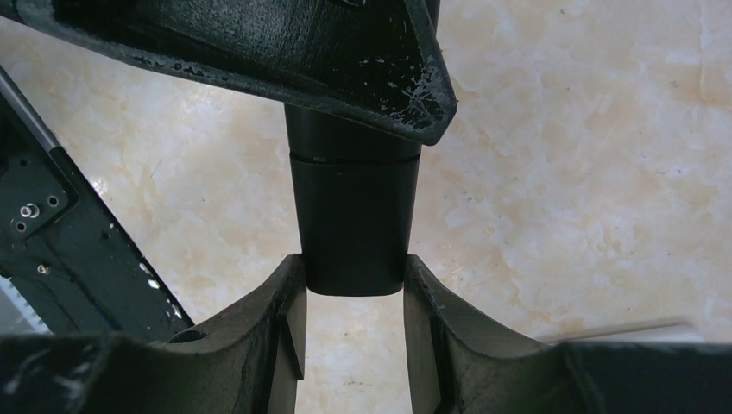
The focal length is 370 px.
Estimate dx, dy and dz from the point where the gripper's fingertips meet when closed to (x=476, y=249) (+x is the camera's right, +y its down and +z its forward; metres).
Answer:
(0.095, 0.013, 0.158)

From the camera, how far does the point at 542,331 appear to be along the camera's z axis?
1.027 feet

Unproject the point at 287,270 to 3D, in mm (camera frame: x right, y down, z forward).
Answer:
(-25, 19, 118)

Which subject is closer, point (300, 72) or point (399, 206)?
point (300, 72)

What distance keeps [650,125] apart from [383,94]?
295 mm

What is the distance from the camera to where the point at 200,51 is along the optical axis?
7.0 centimetres

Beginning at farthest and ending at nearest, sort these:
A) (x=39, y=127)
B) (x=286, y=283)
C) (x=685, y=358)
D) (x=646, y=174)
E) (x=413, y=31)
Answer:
1. (x=39, y=127)
2. (x=646, y=174)
3. (x=286, y=283)
4. (x=413, y=31)
5. (x=685, y=358)

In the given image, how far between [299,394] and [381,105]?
0.08 metres

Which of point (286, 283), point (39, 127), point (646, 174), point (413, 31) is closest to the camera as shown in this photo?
point (413, 31)

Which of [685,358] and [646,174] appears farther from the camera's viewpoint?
[646,174]

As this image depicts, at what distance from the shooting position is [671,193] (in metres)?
0.29

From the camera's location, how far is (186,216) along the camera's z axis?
323 millimetres

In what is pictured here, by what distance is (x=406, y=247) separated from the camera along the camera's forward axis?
133mm

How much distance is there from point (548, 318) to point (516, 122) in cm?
16.4

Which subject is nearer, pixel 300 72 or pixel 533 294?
pixel 300 72

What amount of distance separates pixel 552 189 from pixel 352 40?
0.878 feet

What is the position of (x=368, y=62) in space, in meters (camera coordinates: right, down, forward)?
(0.000, -0.031, 0.079)

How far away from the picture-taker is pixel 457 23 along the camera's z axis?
283mm

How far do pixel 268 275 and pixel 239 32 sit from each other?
0.907 feet

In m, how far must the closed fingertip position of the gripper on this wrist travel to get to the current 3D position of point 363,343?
0.20

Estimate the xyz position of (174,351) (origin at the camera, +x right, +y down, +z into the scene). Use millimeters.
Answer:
(-21, 16, 41)

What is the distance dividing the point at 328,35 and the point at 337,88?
0.036ft

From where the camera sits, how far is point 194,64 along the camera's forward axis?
69 millimetres

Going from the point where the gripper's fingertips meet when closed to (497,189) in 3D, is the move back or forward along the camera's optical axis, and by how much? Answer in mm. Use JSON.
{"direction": "forward", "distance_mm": 150}

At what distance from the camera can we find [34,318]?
0.34m

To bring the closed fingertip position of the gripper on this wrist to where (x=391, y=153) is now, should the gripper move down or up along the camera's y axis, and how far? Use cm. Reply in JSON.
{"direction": "up", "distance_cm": 3.7}

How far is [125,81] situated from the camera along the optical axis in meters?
0.31
